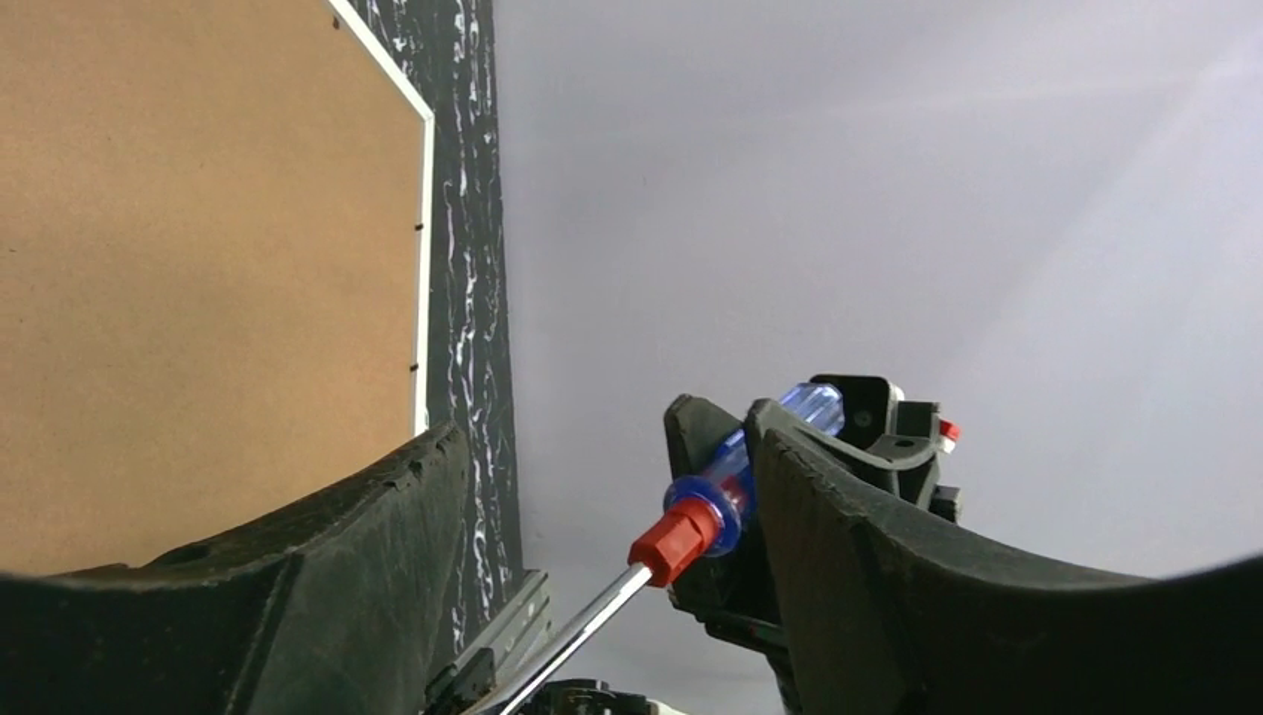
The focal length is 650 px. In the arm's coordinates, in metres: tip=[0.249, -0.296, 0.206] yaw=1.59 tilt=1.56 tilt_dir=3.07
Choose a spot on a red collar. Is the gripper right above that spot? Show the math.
Red collar: pixel (678, 536)
Spot straight below the gripper: left of the picture
Error right in the picture ~ 0.027 m
Error up in the picture ~ -0.015 m
Picture right, in the arm's axes = (cos(yaw), sin(yaw)) = (cos(1.59), sin(1.59)) = (-0.019, 1.000)
Picture up, in the arm's axes = (-sin(yaw), cos(yaw)) = (-1.000, -0.019)
Move = error right * picture right + error up * picture up = 0.027 * (-0.019, 1.000) + (-0.015) * (-1.000, -0.019) = (0.014, 0.027) m
New position = tip + move = (0.249, -0.296) + (0.014, 0.027) = (0.263, -0.269) m
Length of the move = sqrt(0.014**2 + 0.027**2) = 0.030 m
Lined up (within 0.02 m)? 0.030 >= 0.02, so no
